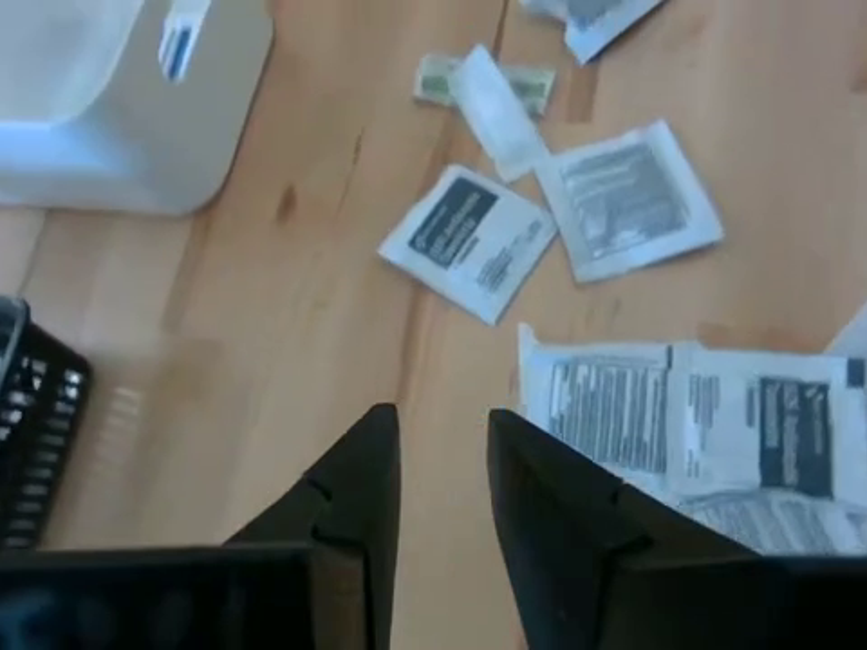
> Would you mind estimating how wide the plain white packet at x=504, y=129 is? [inches] Digits only.
0.9
